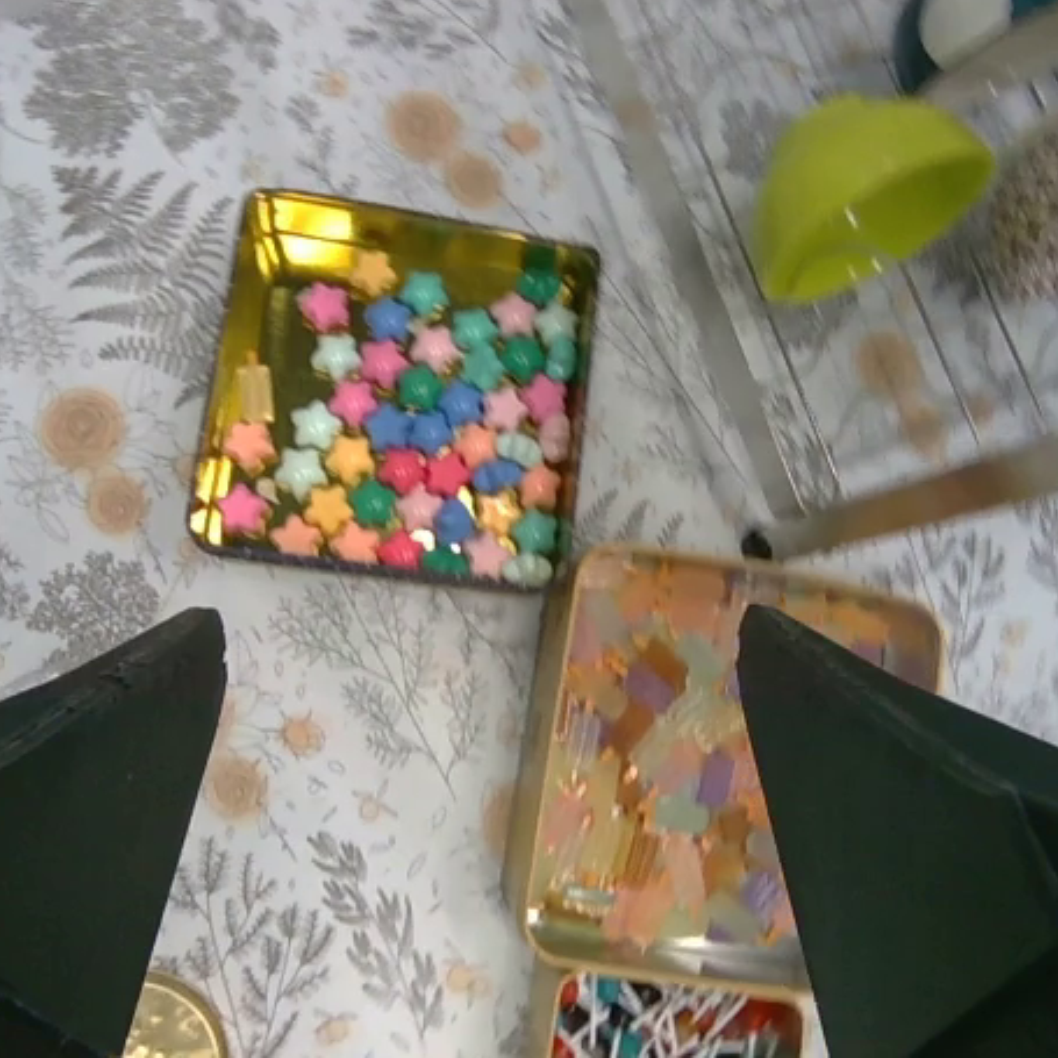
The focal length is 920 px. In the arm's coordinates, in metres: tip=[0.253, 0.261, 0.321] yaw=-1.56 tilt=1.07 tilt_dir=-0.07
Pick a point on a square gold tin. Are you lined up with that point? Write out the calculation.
Square gold tin: pixel (298, 238)
Going straight down, the gripper lands at: (401, 666)
Error right in the picture ≈ -0.055 m
Error up in the picture ≈ 0.205 m
Picture right, in the arm's axes = (cos(yaw), sin(yaw)) = (cos(-1.56), sin(-1.56)) = (0.011, -1.000)
Picture up, in the arm's axes = (-sin(yaw), cos(yaw)) = (1.000, 0.011)
Move = error right * picture right + error up * picture up = -0.055 * (0.011, -1.000) + 0.205 * (1.000, 0.011) = (0.204, 0.057) m
Goal = tip + move = (0.253, 0.261) + (0.204, 0.057) = (0.457, 0.318) m
Length of the move = sqrt(0.204^2 + 0.057^2) = 0.212 m
Lined up (within 0.02 m)? 0.212 >= 0.02, so no
